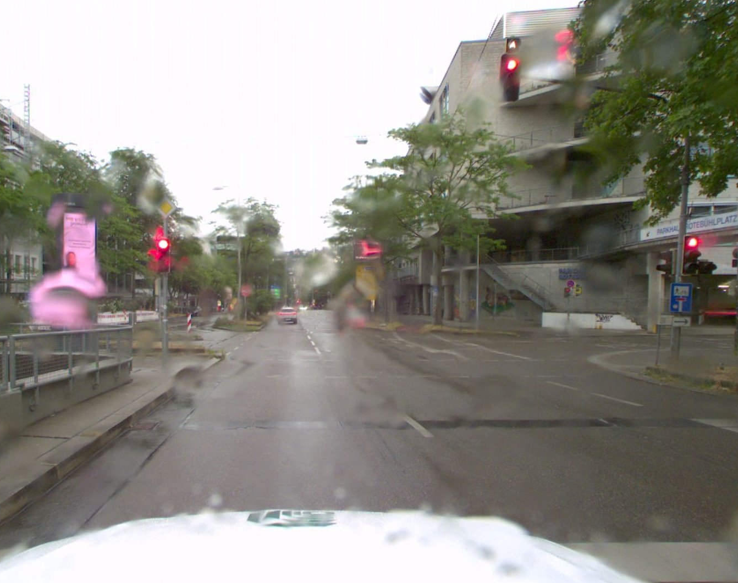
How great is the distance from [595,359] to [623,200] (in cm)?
2532

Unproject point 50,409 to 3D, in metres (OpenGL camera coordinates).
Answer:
(-4.22, -1.54, -6.44)

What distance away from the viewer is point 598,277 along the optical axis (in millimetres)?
40626

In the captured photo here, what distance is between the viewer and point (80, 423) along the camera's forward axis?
611cm

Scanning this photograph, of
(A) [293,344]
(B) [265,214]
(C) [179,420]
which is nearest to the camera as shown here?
(C) [179,420]

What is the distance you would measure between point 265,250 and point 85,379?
138 feet

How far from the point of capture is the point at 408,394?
9.88 meters

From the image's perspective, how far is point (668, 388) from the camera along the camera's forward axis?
1134cm

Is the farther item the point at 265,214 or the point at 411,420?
the point at 265,214

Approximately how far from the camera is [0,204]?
28.4 metres

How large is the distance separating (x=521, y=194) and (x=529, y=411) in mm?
31252

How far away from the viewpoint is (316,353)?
61.0 ft

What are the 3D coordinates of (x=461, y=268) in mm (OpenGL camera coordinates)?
(7514, 1881, -47892)

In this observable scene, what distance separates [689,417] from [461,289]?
130 feet

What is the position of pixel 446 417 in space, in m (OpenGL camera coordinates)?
(1.02, -1.74, -7.64)

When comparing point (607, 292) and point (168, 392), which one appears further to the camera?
point (607, 292)

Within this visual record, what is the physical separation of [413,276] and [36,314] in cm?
4970

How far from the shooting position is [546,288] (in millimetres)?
42587

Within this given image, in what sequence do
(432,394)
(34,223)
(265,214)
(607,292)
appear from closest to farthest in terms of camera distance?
(432,394), (34,223), (607,292), (265,214)

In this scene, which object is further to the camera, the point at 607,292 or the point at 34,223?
the point at 607,292

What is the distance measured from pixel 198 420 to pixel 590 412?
5749 mm

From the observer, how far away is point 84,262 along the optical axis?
52.0 ft

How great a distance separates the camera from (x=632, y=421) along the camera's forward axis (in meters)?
7.86
